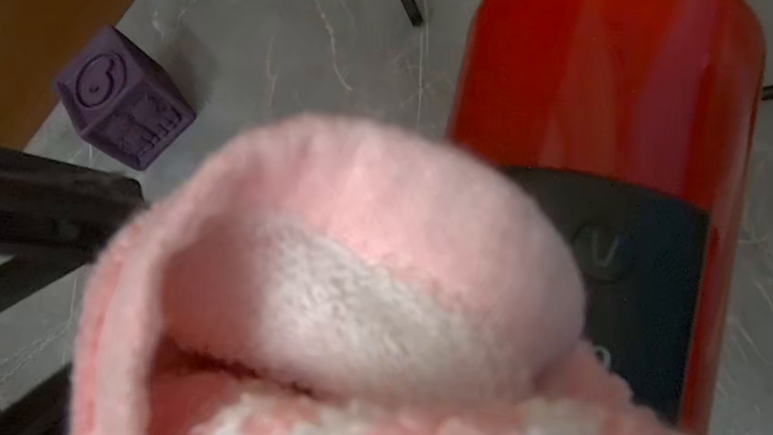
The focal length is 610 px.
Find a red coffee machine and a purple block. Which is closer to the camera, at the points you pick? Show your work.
Red coffee machine: pixel (616, 45), depth: about 14.1 cm
Purple block: pixel (122, 99), depth: about 38.3 cm
Comparison: 14.1 < 38.3
Closer to the camera: red coffee machine
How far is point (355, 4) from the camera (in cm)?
41.2
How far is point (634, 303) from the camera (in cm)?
12.1
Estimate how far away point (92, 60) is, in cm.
40.0
